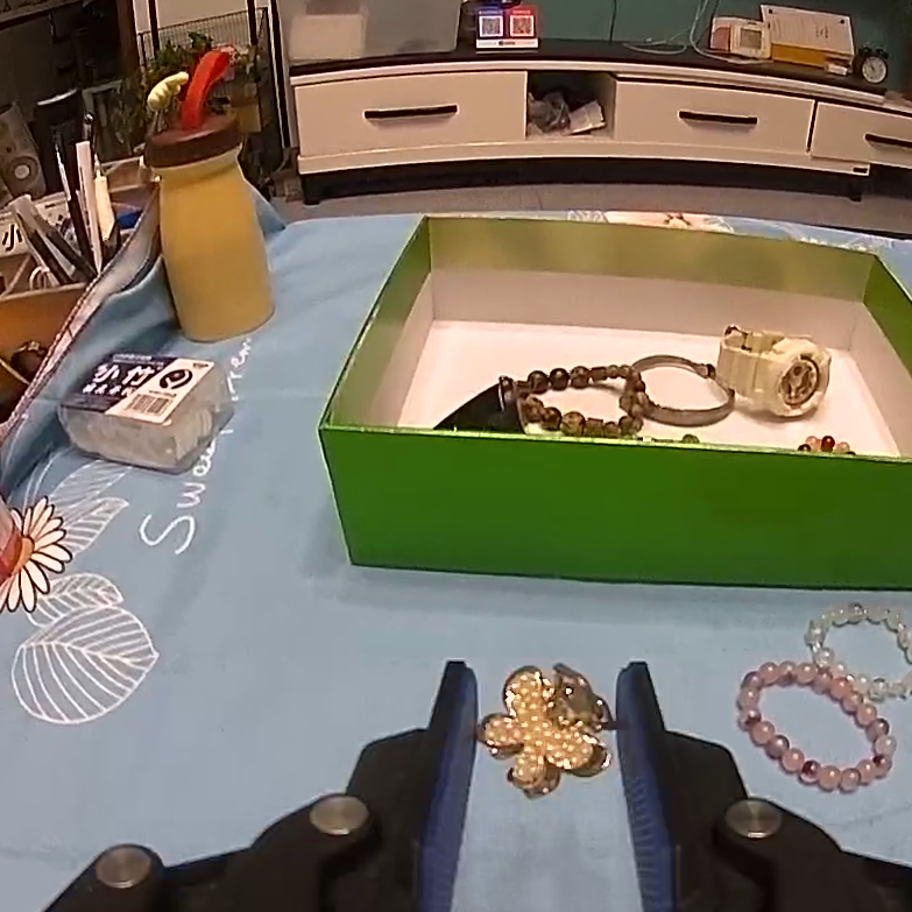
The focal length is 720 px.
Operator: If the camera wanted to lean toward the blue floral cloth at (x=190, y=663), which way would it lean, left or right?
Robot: left
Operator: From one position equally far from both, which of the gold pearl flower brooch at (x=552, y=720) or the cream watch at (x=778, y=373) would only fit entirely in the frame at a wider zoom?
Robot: the cream watch
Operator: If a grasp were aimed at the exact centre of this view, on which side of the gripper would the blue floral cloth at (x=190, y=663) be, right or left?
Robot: left
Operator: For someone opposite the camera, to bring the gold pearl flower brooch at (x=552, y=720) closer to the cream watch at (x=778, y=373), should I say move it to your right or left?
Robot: left
